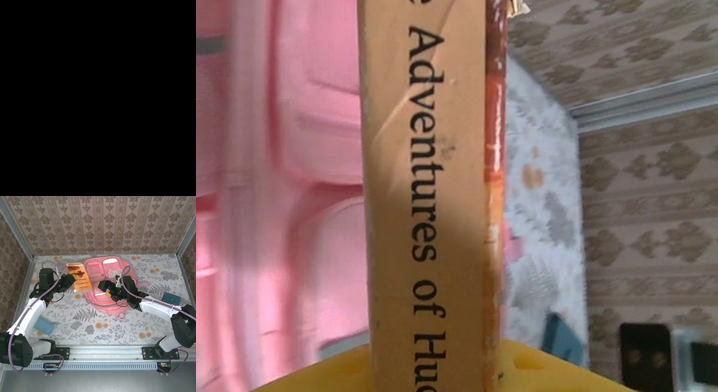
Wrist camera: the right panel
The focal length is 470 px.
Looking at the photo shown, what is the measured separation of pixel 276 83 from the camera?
0.256 meters

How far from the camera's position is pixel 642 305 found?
2.626ft

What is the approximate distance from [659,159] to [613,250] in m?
0.181

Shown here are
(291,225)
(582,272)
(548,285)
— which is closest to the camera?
(291,225)

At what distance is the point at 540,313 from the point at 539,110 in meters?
0.318

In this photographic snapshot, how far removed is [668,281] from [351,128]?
668mm

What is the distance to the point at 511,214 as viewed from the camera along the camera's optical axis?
62.5 cm

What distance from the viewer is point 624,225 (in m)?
0.853

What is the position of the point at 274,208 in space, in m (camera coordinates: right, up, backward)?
(-0.099, -0.007, -0.248)

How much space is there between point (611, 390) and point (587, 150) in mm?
898

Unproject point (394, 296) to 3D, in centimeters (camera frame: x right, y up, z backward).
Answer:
(-0.8, -1.3, -6.1)

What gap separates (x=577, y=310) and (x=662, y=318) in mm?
140

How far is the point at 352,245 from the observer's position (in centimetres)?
28.0

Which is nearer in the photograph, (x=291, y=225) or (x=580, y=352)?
(x=291, y=225)

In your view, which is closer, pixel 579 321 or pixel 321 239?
pixel 321 239

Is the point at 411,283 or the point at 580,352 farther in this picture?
the point at 580,352

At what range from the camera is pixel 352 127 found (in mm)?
301

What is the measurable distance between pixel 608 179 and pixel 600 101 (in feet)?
0.486

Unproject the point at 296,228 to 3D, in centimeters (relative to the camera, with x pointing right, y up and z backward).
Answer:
(-9.0, -1.8, -25.5)

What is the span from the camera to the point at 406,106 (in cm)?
5.7

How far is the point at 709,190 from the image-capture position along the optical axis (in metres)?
0.791

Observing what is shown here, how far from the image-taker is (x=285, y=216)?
0.827 feet

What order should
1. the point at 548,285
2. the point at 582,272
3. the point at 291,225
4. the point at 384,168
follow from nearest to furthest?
the point at 384,168 → the point at 291,225 → the point at 548,285 → the point at 582,272
